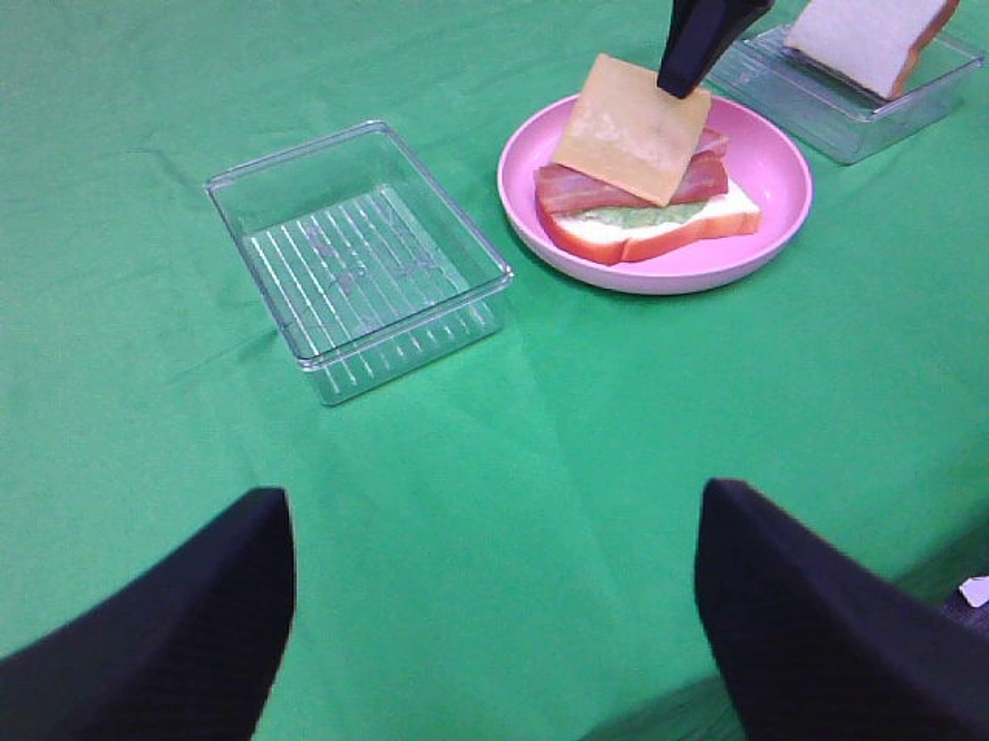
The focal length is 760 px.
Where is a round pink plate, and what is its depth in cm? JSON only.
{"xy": [764, 161], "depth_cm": 55.0}
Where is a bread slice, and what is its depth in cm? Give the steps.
Position in the image: (730, 215)
Edges: (548, 234), (759, 212)
Apparent size = sqrt((759 - 548)^2 + (234 - 212)^2) = 212 px
Physical size: about 14.0 cm
Depth = focal length * physical size / apparent size = 760 * 14.0 / 212 = 50.2 cm
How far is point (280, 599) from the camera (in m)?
0.112
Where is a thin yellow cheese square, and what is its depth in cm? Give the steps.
Position in the image: (629, 138)
Edges: (575, 103), (693, 151)
Apparent size = sqrt((693 - 575)^2 + (151 - 103)^2) = 127 px
Physical size: about 8.6 cm
Depth = focal length * physical size / apparent size = 760 * 8.6 / 127 = 51.5 cm
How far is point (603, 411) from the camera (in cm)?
43.3
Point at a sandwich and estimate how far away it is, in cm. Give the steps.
Position in the image: (634, 186)
Edges: (557, 143), (759, 214)
Apparent size = sqrt((759 - 557)^2 + (214 - 143)^2) = 214 px
Physical size: about 14.3 cm
Depth = focal length * physical size / apparent size = 760 * 14.3 / 214 = 50.8 cm
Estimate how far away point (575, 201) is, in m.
0.507
